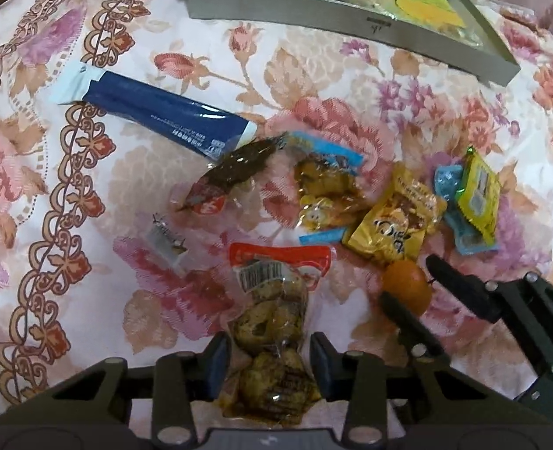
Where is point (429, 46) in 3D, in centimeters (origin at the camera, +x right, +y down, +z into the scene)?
(14.8, -17.9, 25.8)

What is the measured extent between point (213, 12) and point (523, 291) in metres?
0.309

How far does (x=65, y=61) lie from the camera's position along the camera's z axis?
21.1cm

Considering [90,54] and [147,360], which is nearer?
[147,360]

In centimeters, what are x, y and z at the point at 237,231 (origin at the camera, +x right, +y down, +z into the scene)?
(-2.6, 0.4, 21.5)

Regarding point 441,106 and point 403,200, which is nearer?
point 403,200

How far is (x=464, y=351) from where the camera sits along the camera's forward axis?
0.207 m

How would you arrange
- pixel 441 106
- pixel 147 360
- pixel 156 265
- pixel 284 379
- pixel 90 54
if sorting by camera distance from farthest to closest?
pixel 441 106
pixel 90 54
pixel 156 265
pixel 147 360
pixel 284 379

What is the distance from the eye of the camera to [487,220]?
23.8cm

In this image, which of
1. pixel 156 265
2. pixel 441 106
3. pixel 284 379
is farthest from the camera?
pixel 441 106

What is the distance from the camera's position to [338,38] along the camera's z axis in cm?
25.9

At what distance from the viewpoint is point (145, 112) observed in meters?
0.222

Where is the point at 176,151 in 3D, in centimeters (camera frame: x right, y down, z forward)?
(-7.2, -5.4, 22.4)

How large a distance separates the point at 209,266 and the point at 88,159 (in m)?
0.122

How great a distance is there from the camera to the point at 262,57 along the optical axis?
0.248 meters

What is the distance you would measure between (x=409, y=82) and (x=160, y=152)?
0.229 metres

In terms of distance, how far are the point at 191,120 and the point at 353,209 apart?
0.451 feet

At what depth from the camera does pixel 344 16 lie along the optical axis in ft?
0.780

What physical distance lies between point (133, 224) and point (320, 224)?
127mm

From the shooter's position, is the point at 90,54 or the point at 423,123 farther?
the point at 423,123

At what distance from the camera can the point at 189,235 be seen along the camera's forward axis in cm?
20.5

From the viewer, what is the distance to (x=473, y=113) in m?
0.288

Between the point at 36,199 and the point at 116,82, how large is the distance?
108mm
